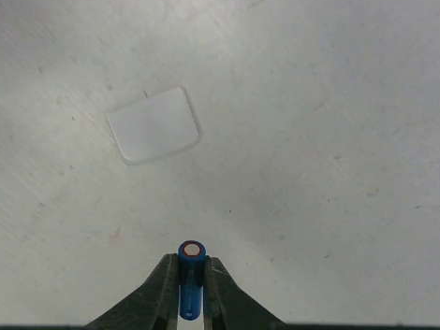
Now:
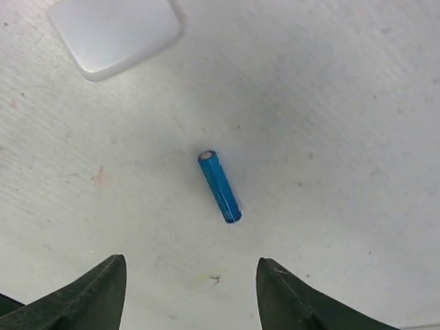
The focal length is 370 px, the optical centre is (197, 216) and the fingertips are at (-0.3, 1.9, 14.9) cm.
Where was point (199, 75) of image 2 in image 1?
[207, 170]
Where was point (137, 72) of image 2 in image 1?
[162, 163]
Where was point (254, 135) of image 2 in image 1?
[241, 218]
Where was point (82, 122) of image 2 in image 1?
[112, 193]
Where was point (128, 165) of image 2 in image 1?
[140, 229]
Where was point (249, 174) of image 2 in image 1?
[234, 247]
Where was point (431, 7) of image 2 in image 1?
[365, 147]
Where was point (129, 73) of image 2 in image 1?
[156, 163]
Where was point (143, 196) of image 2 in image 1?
[147, 256]
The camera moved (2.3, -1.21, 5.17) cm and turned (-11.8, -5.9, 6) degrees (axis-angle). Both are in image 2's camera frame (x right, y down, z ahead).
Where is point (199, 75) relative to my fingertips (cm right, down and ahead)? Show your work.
Same point in image 1: (207, 170)
Lens distortion: small
Corrected for the turn = (207, 170) rotated by (11.8, 5.9, -6) degrees = (238, 86)
Shift in x = 238 - 199 = 39 px
Pixels from centre = 238 - 197 = 41 px
Depth = (focal length * move right - pixels from centre * move ahead) / shift = (370 * 2.3 - 41 * 5.17) / 39 = (851 - 211.97) / 39 = 639.03 / 39 = 16.4 cm
Right of the camera = (x - centre x) * depth / focal length = (199 - 197) * 16.4 / 370 = 0.1 cm
Down from the camera = (y - centre y) * depth / focal length = (75 - 216) * 16.4 / 370 = -6.2 cm
Offset = (right, down, depth) - fingertips = (0.1, -6.2, 16.4) - (-0.3, 1.9, 14.9) = (0.4, -8.1, 1.5) cm
Between the fingers? no
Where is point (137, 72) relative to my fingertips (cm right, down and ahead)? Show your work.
Same point in image 1: (162, 163)
Lens distortion: small
Corrected for the turn = (162, 163) rotated by (11.8, 5.9, -6) degrees = (190, 84)
Shift in x = 190 - 137 = 53 px
Pixels from centre = 190 - 197 = -7 px
Depth = (focal length * move right - pixels from centre * move ahead) / shift = (370 * 2.3 - (-7) * 5.17) / 53 = (851 - (-36.19)) / 53 = 887.19 / 53 = 16.7 cm
Right of the camera = (x - centre x) * depth / focal length = (137 - 197) * 16.7 / 370 = -2.7 cm
Down from the camera = (y - centre y) * depth / focal length = (72 - 216) * 16.7 / 370 = -6.5 cm
Offset = (right, down, depth) - fingertips = (-2.7, -6.5, 16.7) - (-0.3, 1.9, 14.9) = (-2.4, -8.4, 1.8) cm
Between the fingers? no
